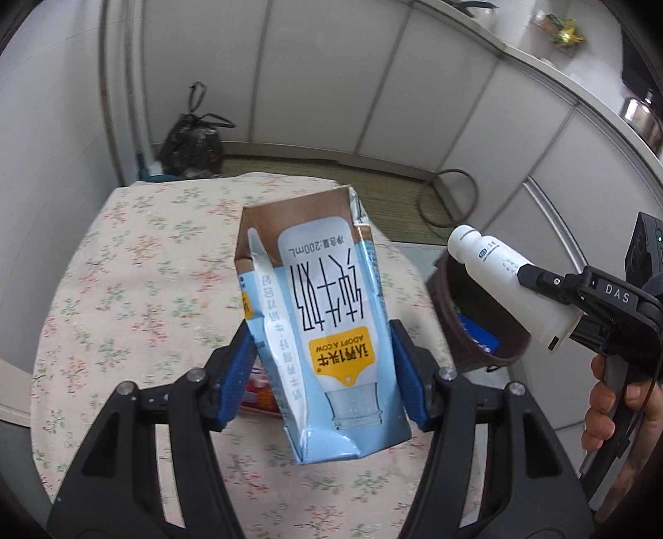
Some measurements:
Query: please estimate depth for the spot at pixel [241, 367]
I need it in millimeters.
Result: I'd say 83 mm.
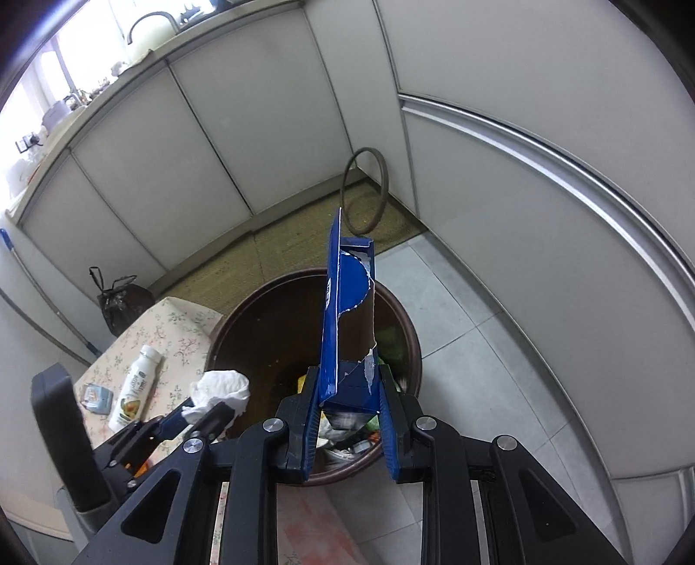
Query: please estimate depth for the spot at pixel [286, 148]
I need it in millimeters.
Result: I'd say 728 mm.
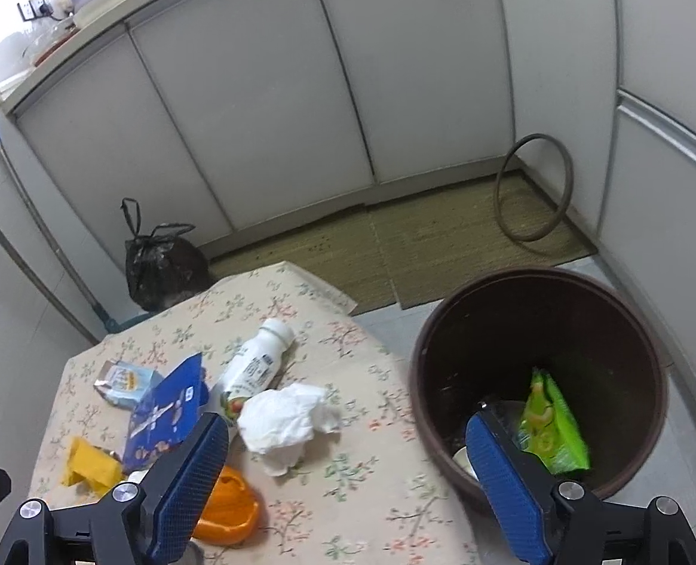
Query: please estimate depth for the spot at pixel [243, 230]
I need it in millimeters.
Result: I'd say 981 mm.
